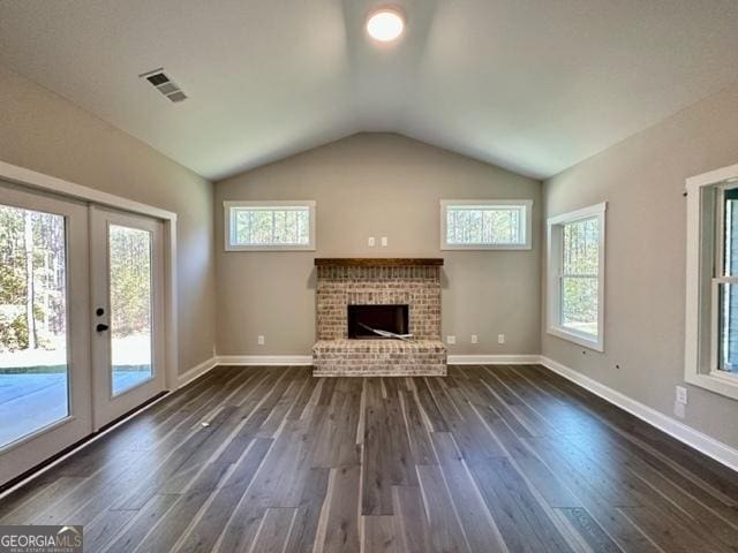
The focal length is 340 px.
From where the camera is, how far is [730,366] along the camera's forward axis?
94.7 inches

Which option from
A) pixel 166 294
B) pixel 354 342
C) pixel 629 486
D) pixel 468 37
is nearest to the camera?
pixel 629 486

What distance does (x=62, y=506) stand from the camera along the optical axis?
1879 millimetres

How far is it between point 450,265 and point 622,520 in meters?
3.35

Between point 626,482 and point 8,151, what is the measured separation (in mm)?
4238

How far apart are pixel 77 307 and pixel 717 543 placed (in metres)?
4.14

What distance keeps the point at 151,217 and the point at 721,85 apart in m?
4.82

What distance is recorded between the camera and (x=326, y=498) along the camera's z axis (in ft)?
6.38

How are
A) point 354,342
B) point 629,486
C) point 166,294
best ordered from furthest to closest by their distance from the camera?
1. point 354,342
2. point 166,294
3. point 629,486

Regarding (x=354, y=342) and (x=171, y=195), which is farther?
(x=354, y=342)

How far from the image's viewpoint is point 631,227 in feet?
10.4

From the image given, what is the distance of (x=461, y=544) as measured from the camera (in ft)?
5.29

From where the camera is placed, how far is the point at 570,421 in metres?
2.96

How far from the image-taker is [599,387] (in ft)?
11.7

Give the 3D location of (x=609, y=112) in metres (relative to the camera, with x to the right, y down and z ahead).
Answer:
(2.07, -1.41, 2.91)

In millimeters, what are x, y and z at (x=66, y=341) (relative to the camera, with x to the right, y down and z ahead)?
(-2229, 480, 2490)

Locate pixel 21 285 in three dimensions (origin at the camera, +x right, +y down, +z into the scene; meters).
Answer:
(-2.24, 0.06, 2.18)

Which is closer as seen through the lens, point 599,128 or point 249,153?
point 599,128

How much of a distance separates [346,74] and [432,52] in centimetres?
83

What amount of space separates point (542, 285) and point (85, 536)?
16.6 feet

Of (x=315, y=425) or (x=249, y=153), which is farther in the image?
(x=249, y=153)

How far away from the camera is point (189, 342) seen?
13.6ft

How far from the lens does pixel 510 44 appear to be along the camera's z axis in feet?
8.17
